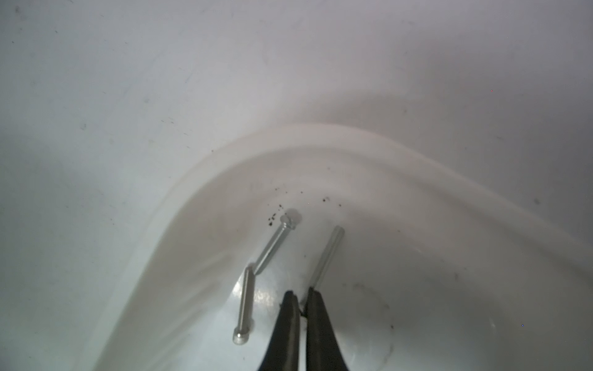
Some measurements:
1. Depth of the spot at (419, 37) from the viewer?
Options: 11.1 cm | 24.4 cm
11.1 cm
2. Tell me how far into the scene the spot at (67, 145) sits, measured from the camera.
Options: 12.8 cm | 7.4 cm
12.8 cm
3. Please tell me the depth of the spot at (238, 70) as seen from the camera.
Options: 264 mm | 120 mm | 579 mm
120 mm
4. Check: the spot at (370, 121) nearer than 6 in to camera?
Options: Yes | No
Yes
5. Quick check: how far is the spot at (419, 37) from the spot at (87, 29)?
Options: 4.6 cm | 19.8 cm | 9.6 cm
19.8 cm
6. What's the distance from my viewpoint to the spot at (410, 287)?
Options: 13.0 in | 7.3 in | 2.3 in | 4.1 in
4.1 in
